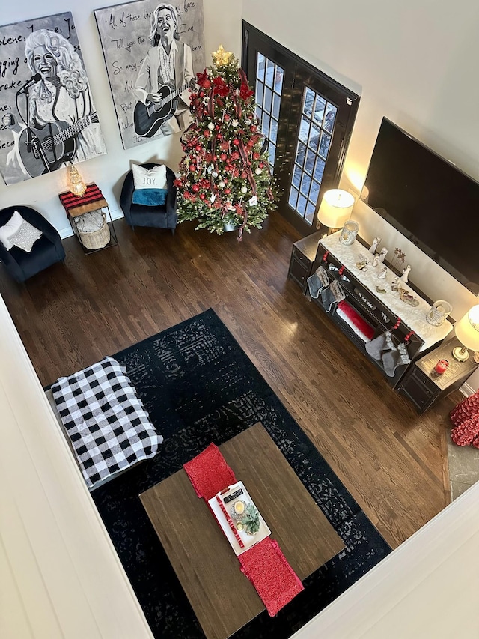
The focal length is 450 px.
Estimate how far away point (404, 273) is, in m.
4.07
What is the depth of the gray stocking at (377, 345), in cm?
419.1
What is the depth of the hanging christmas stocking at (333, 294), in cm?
455.5
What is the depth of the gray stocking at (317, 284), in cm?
462.5
